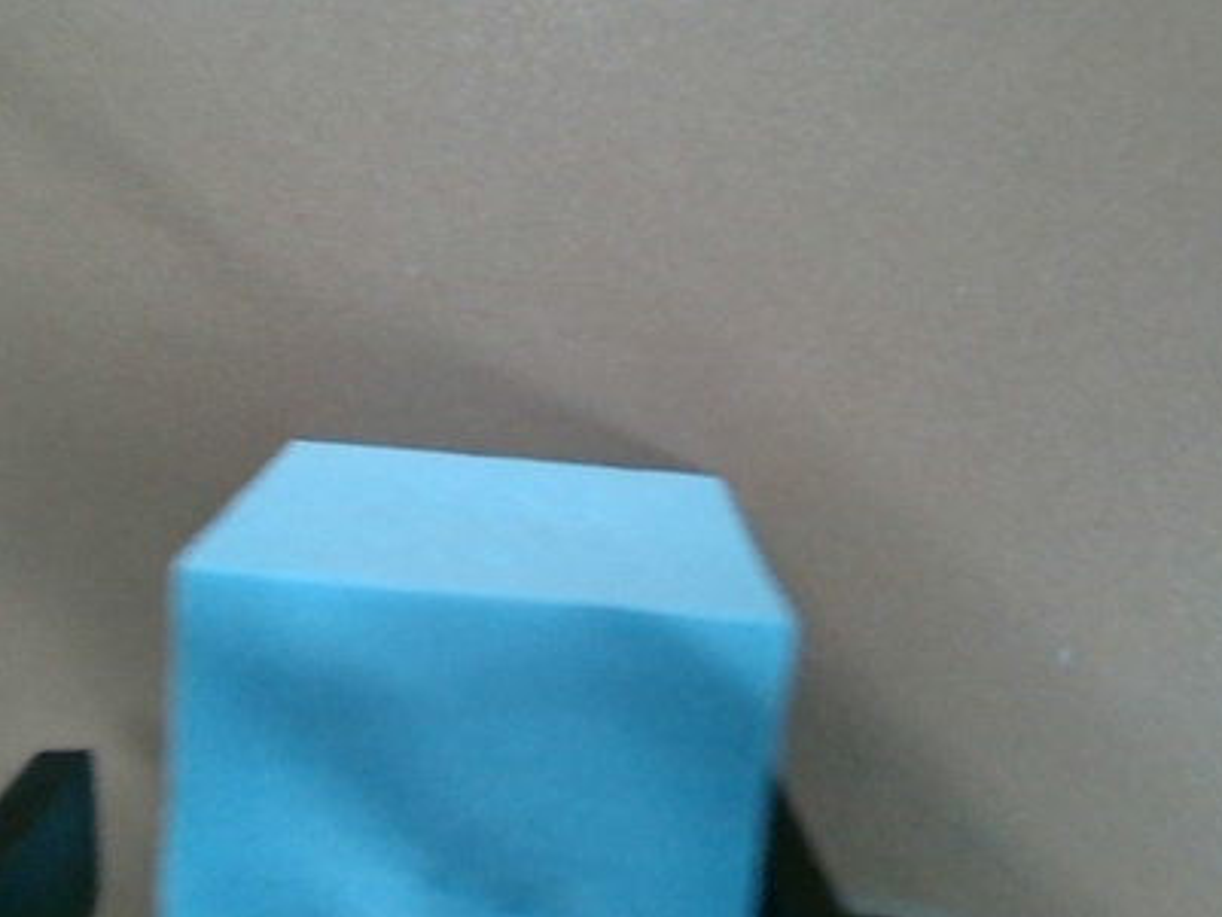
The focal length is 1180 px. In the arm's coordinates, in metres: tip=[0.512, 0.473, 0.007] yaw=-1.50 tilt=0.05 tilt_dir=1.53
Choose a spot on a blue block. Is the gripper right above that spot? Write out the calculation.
Blue block: pixel (470, 799)
Going straight down, the gripper lands at: (414, 793)
Error right in the image ≈ 0.011 m
Error up in the image ≈ 0.022 m
Image right, in the arm's axes = (cos(yaw), sin(yaw)) = (cos(-1.50), sin(-1.50)) = (0.071, -0.997)
Image up, in the arm's axes = (-sin(yaw), cos(yaw)) = (0.997, 0.071)
Move = error right · image right + error up · image up = 0.011 · (0.071, -0.997) + 0.022 · (0.997, 0.071) = (0.023, -0.009) m
Goal = tip + move = (0.512, 0.473) + (0.023, -0.009) = (0.535, 0.464) m
Length of the move = √(0.023² + (-0.009)²) = 0.025 m
Lined up (within 0.02 m)? 0.025 ≥ 0.02, so no
